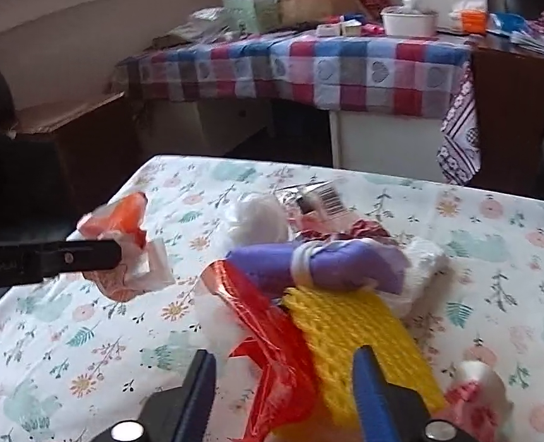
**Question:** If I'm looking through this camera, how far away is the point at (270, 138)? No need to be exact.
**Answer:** 1772 mm

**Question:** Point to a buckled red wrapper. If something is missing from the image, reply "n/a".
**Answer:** (275, 359)

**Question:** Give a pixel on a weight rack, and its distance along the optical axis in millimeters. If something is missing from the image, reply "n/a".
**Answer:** n/a

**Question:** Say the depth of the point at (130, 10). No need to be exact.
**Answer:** 1383 mm

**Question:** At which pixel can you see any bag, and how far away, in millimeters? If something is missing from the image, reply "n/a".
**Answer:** (124, 220), 237 mm

